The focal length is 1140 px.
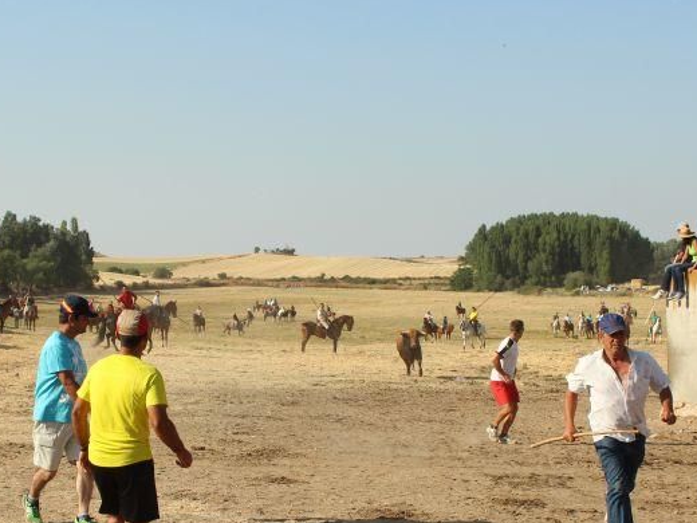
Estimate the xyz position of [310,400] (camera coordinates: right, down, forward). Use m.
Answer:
(-0.69, 2.51, 20.59)

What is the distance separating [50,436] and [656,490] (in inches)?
237

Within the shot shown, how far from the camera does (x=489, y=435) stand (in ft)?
49.3

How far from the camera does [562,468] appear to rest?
1271 centimetres

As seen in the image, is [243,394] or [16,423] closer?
[16,423]

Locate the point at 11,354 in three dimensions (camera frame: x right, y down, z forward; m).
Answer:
(-9.39, 2.59, 31.39)

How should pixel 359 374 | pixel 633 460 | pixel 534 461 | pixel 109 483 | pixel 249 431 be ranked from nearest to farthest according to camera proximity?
pixel 109 483
pixel 633 460
pixel 534 461
pixel 249 431
pixel 359 374

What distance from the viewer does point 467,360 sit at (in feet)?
111

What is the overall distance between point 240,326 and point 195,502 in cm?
3838

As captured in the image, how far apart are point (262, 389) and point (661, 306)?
5548 centimetres

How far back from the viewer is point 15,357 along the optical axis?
3043cm

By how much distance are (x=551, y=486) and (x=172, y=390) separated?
11.3m

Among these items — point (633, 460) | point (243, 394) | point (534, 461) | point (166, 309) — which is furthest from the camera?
point (166, 309)

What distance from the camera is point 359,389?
23.1 m

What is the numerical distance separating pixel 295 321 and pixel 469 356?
2449 cm

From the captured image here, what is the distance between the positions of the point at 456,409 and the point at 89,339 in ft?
75.7

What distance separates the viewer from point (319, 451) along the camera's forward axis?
1400 centimetres

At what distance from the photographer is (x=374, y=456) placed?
13.6 meters

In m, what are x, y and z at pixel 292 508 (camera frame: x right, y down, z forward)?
(-0.49, 2.17, 9.97)

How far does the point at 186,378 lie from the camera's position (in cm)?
2439

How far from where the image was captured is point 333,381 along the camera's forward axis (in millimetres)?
24990

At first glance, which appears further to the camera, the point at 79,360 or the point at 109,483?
the point at 79,360
